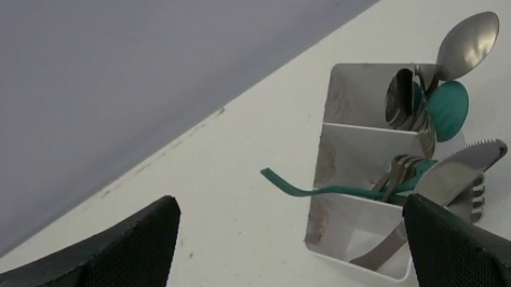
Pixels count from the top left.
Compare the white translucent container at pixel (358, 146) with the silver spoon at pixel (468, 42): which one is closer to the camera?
the silver spoon
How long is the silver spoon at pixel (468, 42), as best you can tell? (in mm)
about 58 millimeters
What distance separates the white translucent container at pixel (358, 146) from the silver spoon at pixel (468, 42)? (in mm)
about 125 millimeters
